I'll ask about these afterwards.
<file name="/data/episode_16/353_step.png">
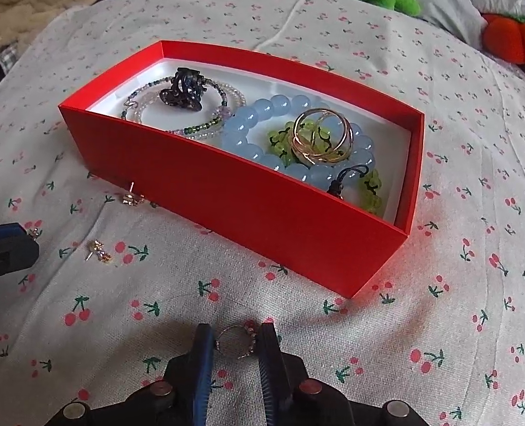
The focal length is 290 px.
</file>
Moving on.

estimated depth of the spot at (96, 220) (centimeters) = 14.6
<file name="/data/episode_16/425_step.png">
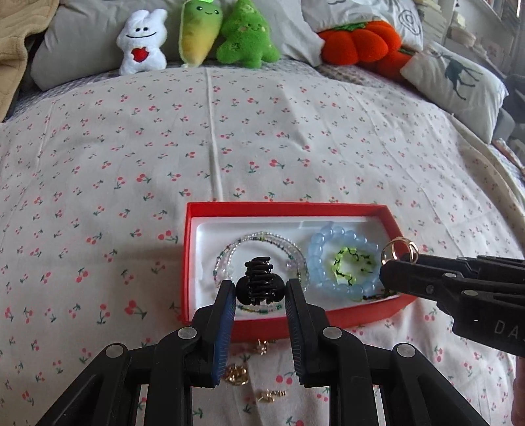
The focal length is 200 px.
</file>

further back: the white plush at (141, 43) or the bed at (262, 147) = white plush
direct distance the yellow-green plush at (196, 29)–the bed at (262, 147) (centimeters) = 39.8
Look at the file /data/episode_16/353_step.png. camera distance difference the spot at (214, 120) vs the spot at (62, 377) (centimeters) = 5.3
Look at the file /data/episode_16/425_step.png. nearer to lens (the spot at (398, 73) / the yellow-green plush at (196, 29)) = yellow-green plush at (196, 29)
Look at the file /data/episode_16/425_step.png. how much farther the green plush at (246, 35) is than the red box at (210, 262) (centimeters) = 28.9
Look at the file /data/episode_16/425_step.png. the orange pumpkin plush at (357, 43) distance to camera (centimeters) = 58.7
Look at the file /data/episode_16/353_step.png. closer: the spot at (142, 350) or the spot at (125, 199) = spot at (142, 350)
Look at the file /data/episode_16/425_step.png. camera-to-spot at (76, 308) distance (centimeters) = 15.0
